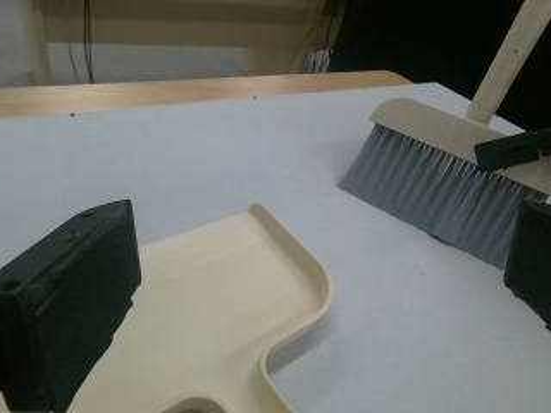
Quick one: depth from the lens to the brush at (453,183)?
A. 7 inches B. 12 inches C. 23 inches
B. 12 inches
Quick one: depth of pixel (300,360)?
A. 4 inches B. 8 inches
B. 8 inches
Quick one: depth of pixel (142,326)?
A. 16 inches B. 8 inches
B. 8 inches
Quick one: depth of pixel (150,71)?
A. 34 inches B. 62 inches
B. 62 inches
